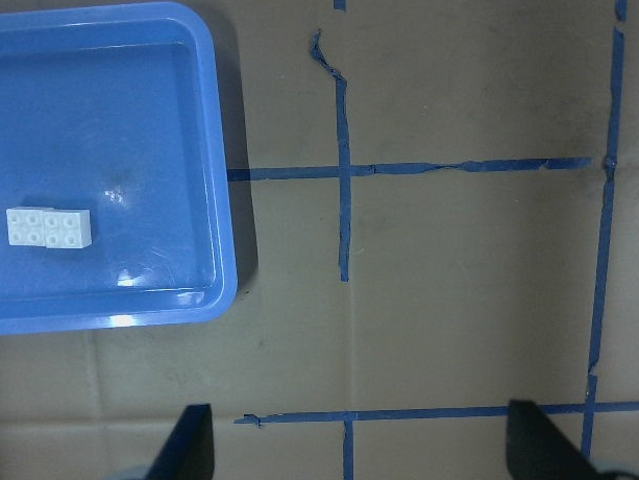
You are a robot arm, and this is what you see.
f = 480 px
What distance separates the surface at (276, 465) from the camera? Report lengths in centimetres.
48.6 centimetres

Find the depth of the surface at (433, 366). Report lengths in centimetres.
46.4 centimetres

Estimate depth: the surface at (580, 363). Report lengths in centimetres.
46.3 centimetres

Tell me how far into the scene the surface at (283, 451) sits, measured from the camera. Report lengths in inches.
19.0 inches

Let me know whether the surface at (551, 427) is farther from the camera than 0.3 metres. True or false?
False

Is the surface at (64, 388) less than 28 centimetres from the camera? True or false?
False

